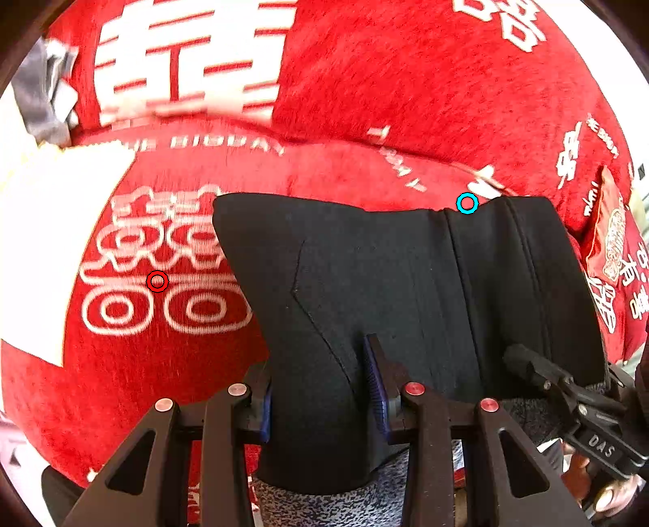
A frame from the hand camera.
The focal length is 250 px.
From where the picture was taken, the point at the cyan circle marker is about 38 centimeters away.
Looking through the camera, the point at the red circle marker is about 19 centimeters away.
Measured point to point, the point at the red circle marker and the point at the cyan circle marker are 46 centimeters apart.
